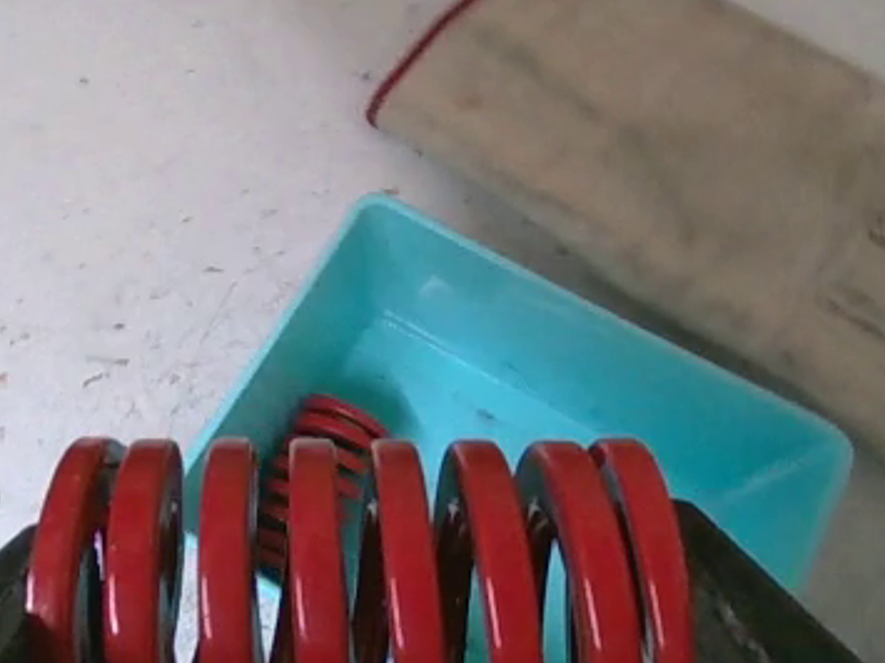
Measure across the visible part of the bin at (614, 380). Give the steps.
Physical size ≈ 14.3 cm
Opposite edges: (252, 361), (813, 414)
Apparent size = √((813 - 252)² + (414 - 361)²) = 563 px
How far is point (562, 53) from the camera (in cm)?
36.1
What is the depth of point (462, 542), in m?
0.087
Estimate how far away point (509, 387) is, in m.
0.319
